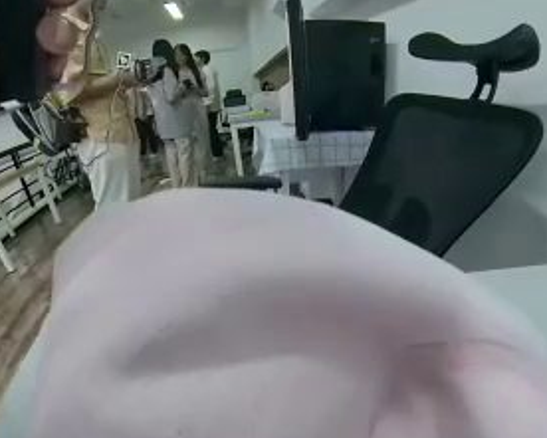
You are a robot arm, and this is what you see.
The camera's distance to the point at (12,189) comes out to 3.57 metres.
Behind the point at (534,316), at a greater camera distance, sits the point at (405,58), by 1.00 metres.
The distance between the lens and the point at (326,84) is 1.31 metres.
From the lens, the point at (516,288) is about 0.30 metres away.
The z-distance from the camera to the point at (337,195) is 2.39 metres.
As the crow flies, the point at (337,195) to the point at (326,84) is 1.18 metres.
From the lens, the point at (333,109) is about 1.36 metres away.
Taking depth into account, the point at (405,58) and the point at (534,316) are 1.31 metres apart.
